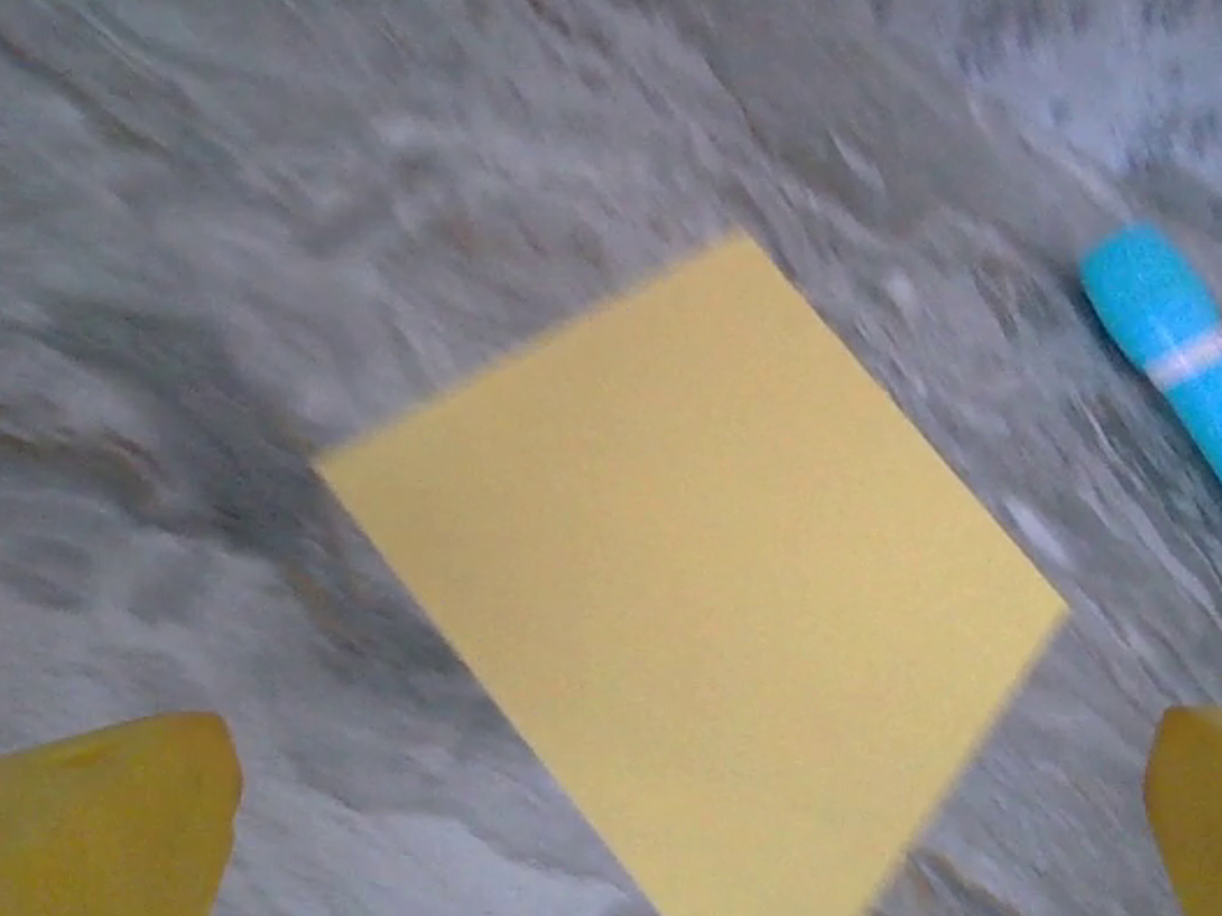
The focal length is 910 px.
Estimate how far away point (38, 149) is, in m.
0.254
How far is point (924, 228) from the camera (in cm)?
41.0
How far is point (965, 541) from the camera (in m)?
0.332
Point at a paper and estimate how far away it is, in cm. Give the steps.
Pixel: (717, 580)
Edge pixels: (539, 344), (917, 829)
Apparent span = √((917 − 539)² + (829 − 344)²) = 615 px
True span ≈ 18.8 cm
Depth = focal length × true span / apparent span = 910 × 18.8 / 615 = 27.8 cm
